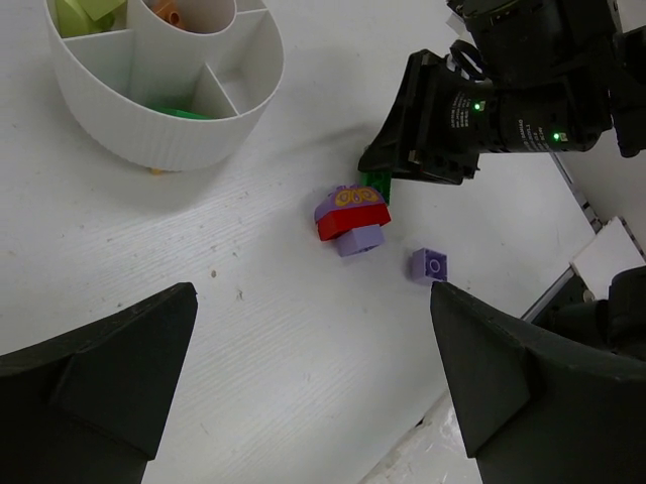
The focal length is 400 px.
**Judging by the camera image, is 'the gripper is not to the right of the wedge' true or false?**
false

**Suppose the wedge gets nudged to the right in the picture; would it end up more centred?**
yes

